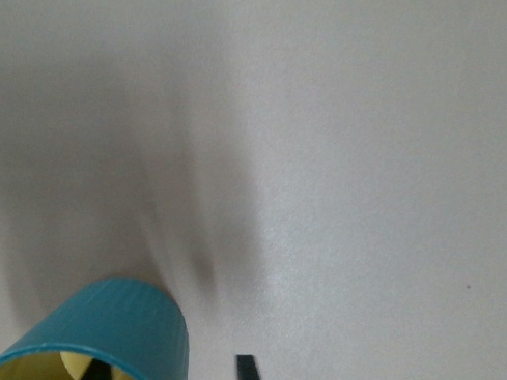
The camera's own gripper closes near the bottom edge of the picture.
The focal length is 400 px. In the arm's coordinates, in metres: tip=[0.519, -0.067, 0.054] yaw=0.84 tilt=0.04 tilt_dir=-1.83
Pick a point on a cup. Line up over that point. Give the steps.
Cup: at (130, 327)
Where the gripper would land: (173, 376)
Error right in the picture ≈ -0.015 m
Error up in the picture ≈ 0.024 m
Picture right, in the arm's axes = (cos(yaw), sin(yaw)) = (cos(0.84), sin(0.84)) = (0.667, 0.745)
Picture up, in the arm's axes = (-sin(yaw), cos(yaw)) = (-0.745, 0.667)
Move = error right * picture right + error up * picture up = -0.015 * (0.667, 0.745) + 0.024 * (-0.745, 0.667) = (-0.028, 0.005) m
Target = tip + move = (0.519, -0.067) + (-0.028, 0.005) = (0.491, -0.062) m
Length of the move = sqrt((-0.028)^2 + 0.005^2) = 0.028 m
Lined up to begin with (within 0.02 m)? 0.028 >= 0.02, so no
